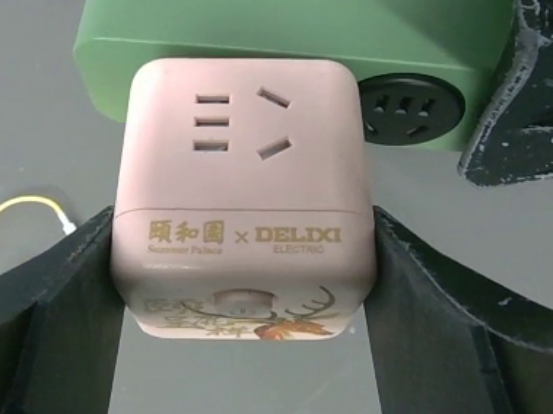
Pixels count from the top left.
Would a finger opening of 100 millimeters be wide enough for the cream cube socket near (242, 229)? (Y/N)

Y

To reach the green socket strip, which way would the cream cube socket need to slide across the image, right or left?

Left

Using the green socket strip as the origin, is the cream cube socket up or down along the image's vertical axis?

Down

